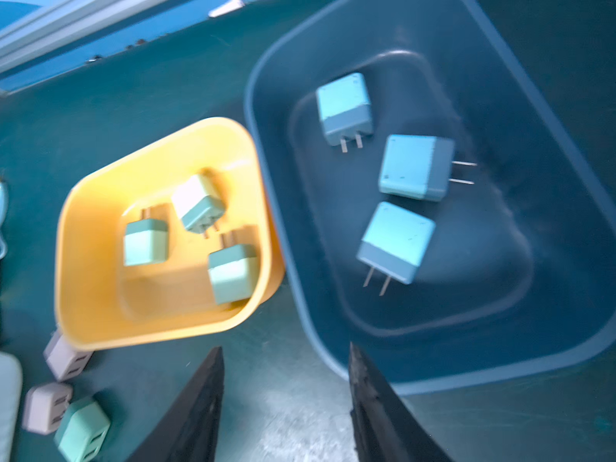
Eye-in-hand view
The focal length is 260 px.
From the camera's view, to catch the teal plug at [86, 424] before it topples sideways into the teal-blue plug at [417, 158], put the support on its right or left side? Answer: right
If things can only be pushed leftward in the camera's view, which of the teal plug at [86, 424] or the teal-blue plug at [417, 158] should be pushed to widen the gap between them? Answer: the teal plug
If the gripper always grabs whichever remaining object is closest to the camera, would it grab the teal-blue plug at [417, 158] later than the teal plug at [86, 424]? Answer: no
